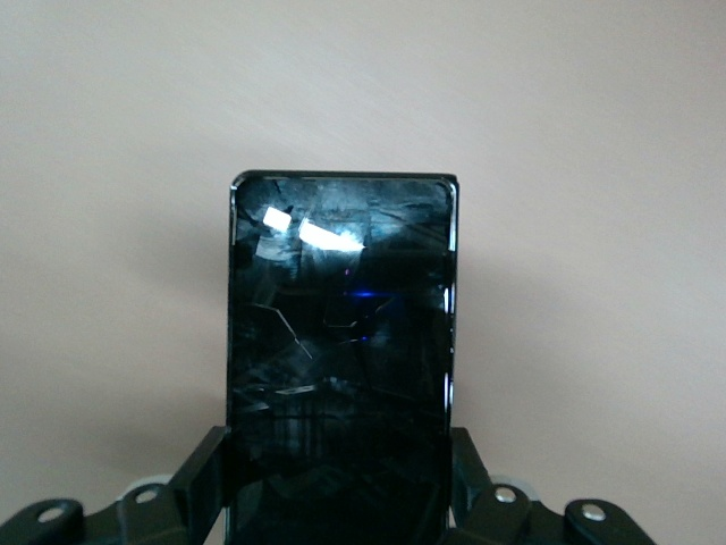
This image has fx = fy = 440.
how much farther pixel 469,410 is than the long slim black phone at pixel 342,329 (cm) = 8
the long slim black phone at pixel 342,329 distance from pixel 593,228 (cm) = 13
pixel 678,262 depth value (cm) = 20
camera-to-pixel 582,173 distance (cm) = 19
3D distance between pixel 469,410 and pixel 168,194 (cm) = 17
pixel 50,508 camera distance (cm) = 10
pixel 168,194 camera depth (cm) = 19
